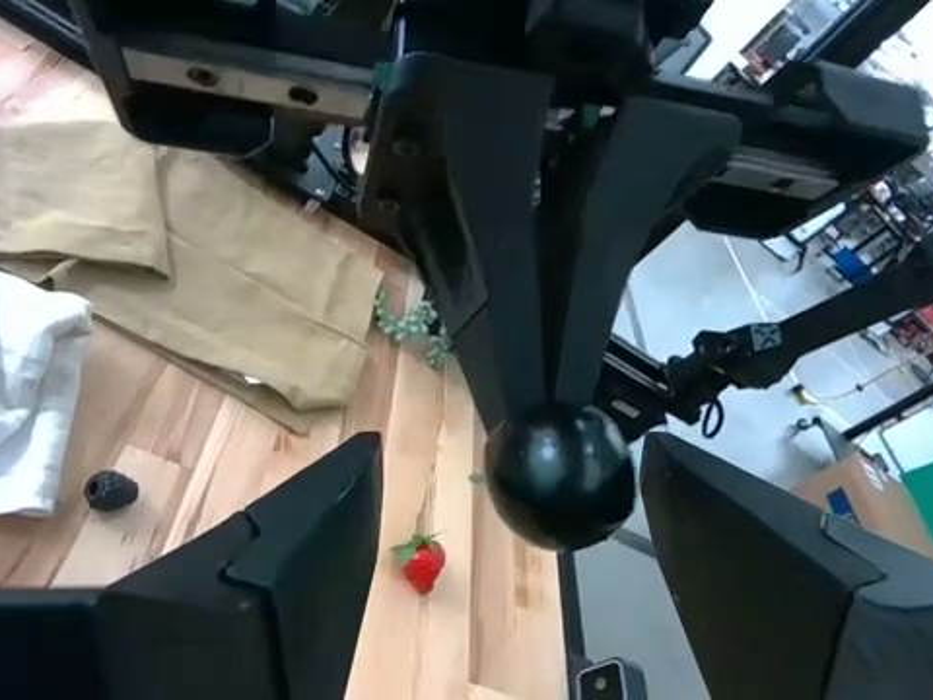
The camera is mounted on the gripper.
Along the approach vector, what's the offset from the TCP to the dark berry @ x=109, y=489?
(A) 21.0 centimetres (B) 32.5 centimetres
A
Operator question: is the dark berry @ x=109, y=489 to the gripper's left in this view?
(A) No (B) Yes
B
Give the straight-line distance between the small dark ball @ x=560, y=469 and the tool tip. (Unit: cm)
1.2 centimetres
